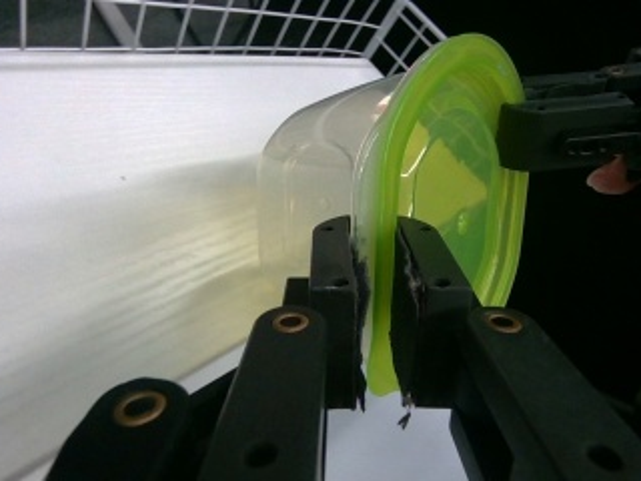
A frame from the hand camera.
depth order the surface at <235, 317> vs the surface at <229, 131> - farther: The surface at <229, 131>
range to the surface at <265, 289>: 17 centimeters
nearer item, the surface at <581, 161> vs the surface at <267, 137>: The surface at <581, 161>
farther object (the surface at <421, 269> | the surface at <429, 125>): The surface at <429, 125>
